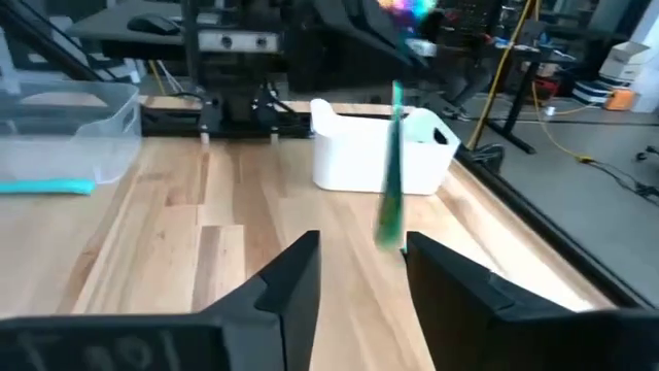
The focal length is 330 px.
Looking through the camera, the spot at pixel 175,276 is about 0.30 m away.
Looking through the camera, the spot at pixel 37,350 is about 0.04 m away.
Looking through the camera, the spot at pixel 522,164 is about 2.63 m away.
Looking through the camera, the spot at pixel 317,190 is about 0.45 m away.
